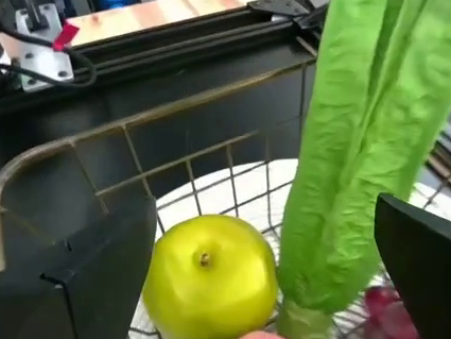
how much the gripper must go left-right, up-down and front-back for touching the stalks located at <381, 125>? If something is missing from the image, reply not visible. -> Right by 5cm, then up by 1cm, then forward by 6cm
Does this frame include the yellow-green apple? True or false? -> True
